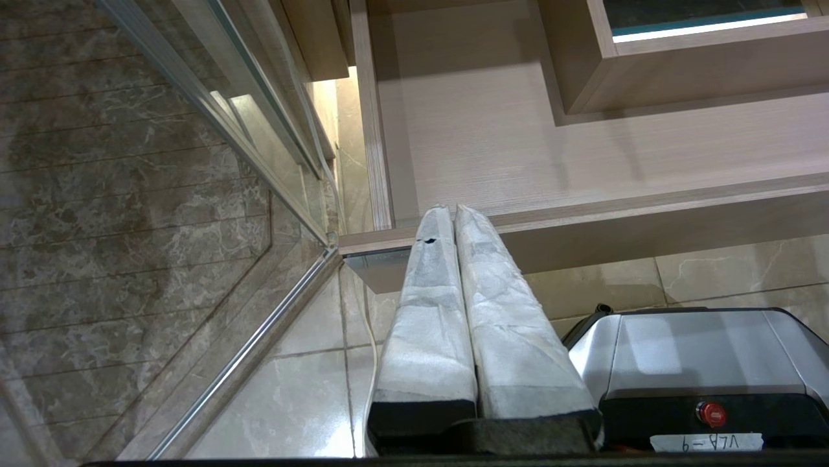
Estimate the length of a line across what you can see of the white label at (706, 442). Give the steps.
Real span ≈ 12.9 cm
Opposite edges: (651, 443), (763, 441)
Span in the image = sqrt((763 - 651)^2 + (443 - 441)^2) = 112 px
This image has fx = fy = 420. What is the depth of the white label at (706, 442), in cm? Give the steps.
Distance from the camera = focal length * real span / span in the image = 420 * 12.9 / 112 = 48.4 cm
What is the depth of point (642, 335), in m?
0.50
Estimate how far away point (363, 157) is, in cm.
84.1
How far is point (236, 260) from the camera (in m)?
0.75
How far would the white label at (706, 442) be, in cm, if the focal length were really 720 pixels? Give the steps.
Distance from the camera = focal length * real span / span in the image = 720 * 12.9 / 112 = 82.9 cm
